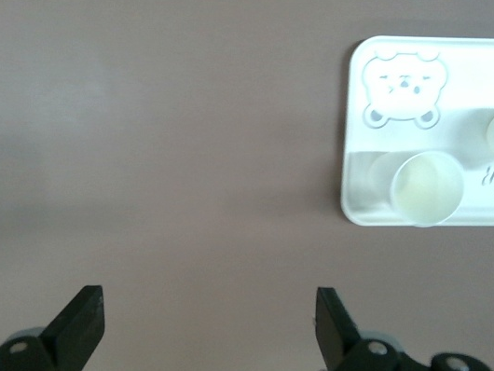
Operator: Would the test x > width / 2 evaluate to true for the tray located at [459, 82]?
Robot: Yes
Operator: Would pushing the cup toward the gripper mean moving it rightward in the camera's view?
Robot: No
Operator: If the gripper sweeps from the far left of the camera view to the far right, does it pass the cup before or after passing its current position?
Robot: After
